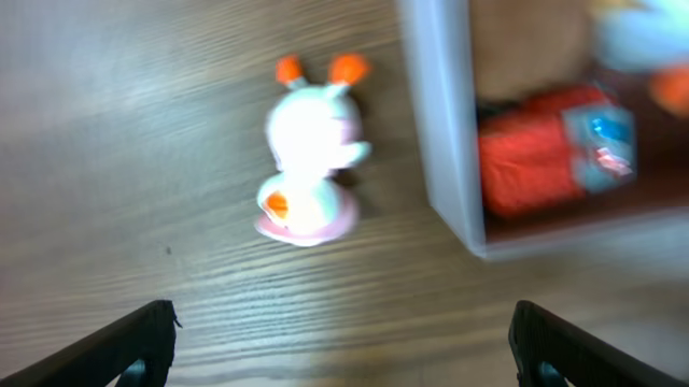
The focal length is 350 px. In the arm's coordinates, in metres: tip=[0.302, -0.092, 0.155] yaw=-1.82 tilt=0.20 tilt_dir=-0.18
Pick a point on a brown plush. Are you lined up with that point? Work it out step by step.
Brown plush: pixel (532, 33)
Where the gripper would land: (346, 189)
Gap right in the picture ≈ 0.085 m
Gap up in the picture ≈ 0.089 m
Picture right, in the arm's axes = (cos(yaw), sin(yaw)) = (cos(-1.82), sin(-1.82)) = (-0.247, -0.969)
Picture up, in the arm's axes = (-sin(yaw), cos(yaw)) = (0.969, -0.247)
Move = gap right × picture right + gap up × picture up = 0.085 × (-0.247, -0.969) + 0.089 × (0.969, -0.247) = (0.065, -0.104) m
Target = tip + move = (0.302, -0.092) + (0.065, -0.104) = (0.367, -0.196) m
Length of the move = √(0.065² + (-0.104)²) = 0.123 m
Lined up (within 0.02 m)? 0.123 ≥ 0.02, so no
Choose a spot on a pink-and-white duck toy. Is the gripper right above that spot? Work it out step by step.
Pink-and-white duck toy: pixel (309, 208)
Where the gripper would land: (346, 189)
Gap right in the picture ≈ -0.022 m
Gap up in the picture ≈ -0.006 m
Picture right, in the arm's axes = (cos(yaw), sin(yaw)) = (cos(-1.82), sin(-1.82)) = (-0.247, -0.969)
Picture up, in the arm's axes = (-sin(yaw), cos(yaw)) = (0.969, -0.247)
Move = gap right × picture right + gap up × picture up = -0.022 × (-0.247, -0.969) + (-0.006) × (0.969, -0.247) = (0.000, 0.023) m
Target = tip + move = (0.302, -0.092) + (0.000, 0.023) = (0.302, -0.069) m
Length of the move = √(0.000² + 0.023²) = 0.023 m
Lined up (within 0.02 m)? 0.023 ≥ 0.02, so no
